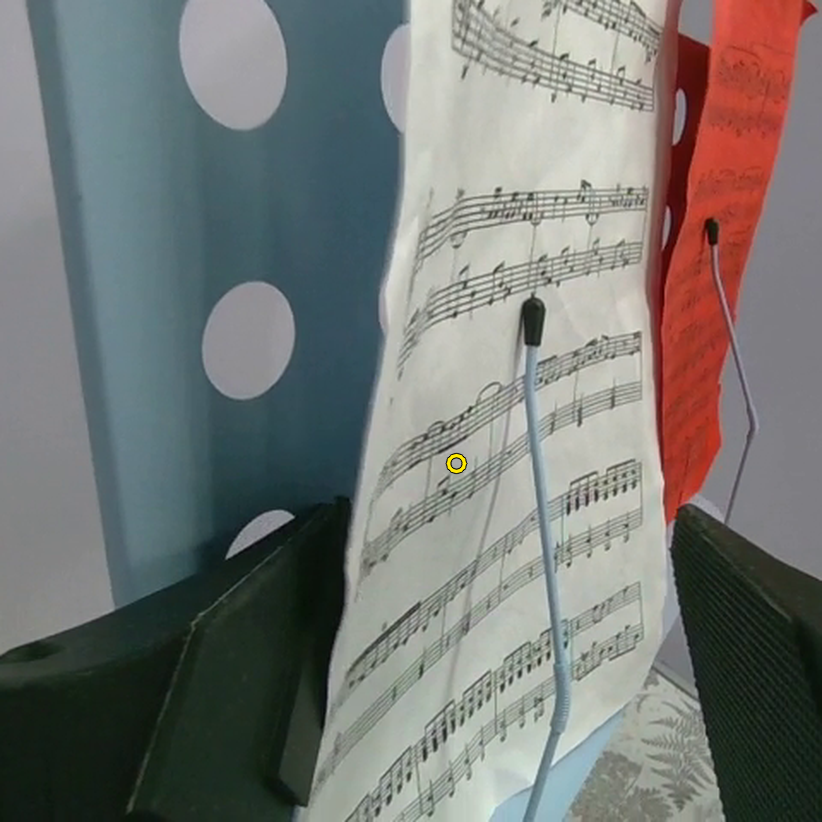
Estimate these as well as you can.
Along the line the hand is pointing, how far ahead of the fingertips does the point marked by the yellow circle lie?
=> 22 mm
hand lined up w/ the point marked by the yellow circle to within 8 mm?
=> nope
